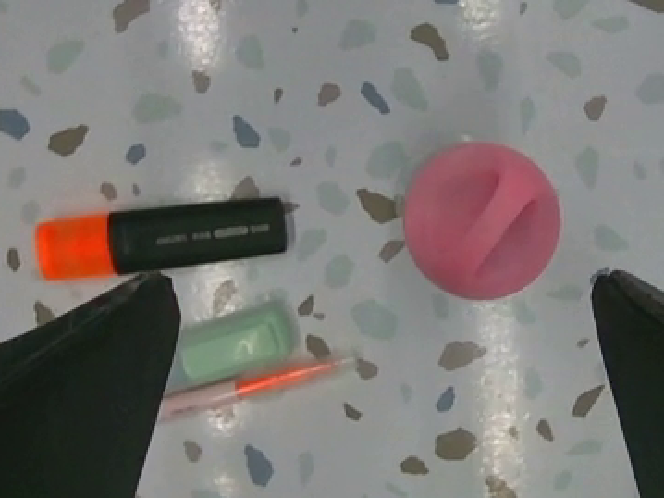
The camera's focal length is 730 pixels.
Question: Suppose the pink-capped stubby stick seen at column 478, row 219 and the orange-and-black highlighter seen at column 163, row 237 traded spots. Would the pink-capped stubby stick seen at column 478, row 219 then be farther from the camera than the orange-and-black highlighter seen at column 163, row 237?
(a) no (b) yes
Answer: b

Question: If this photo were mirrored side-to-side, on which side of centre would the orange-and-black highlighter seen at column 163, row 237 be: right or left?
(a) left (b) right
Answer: b

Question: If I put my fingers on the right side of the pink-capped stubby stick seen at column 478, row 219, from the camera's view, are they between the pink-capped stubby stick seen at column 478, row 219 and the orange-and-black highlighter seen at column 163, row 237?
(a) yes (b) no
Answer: b

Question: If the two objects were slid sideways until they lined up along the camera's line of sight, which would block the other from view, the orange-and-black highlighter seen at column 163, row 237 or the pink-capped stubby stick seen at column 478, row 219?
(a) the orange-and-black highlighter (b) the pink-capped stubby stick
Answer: b

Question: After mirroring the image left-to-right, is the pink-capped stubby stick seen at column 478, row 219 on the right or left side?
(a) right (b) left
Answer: b

